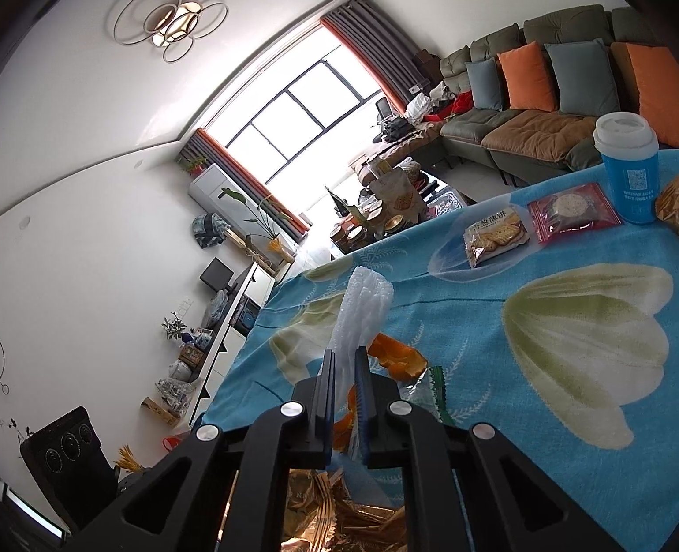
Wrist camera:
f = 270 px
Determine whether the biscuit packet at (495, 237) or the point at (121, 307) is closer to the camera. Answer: biscuit packet at (495, 237)
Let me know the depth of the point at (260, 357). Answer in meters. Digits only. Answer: 0.352
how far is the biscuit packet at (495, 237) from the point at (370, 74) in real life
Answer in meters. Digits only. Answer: 3.542
